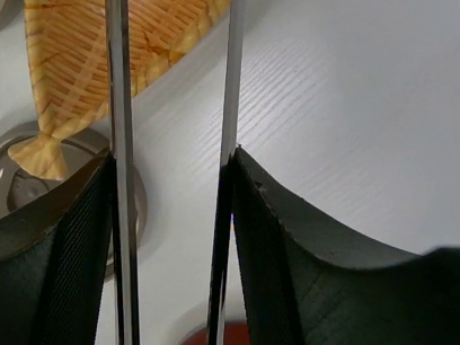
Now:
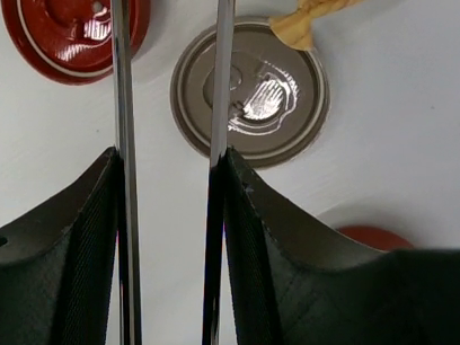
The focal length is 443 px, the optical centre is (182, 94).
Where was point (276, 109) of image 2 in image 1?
hidden
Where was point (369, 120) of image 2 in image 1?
[200, 214]
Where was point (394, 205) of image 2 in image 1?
hidden
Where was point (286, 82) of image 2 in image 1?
hidden
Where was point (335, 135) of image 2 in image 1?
[168, 235]
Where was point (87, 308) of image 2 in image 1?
on the gripper
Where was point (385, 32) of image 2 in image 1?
[187, 118]
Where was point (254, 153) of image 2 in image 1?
hidden
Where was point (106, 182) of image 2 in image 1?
on the gripper
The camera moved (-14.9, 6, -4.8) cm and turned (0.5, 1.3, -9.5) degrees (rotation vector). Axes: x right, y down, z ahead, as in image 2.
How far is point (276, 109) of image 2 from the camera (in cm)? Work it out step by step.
Match in image 1: hidden, so can't triangulate
Depth by eye ≈ 33.2 cm
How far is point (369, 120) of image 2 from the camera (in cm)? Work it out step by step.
Match in image 1: (200, 214)
Lens distortion: small
With the camera's turn undone = (200, 214) rotated by (-0.5, -1.3, 9.5) degrees = (170, 219)
Parallax in x = 170 - 369 = -199 px
Pixels from centre = 170 - 182 = -12 px
Depth = (focal length × move right - pixels from centre × move ahead) / parallax = (443 × (-14.9) - (-12) × (-4.8)) / (-199) = (-6600.7 - 57.6) / (-199) = -6658.3 / (-199) = 33.5 cm
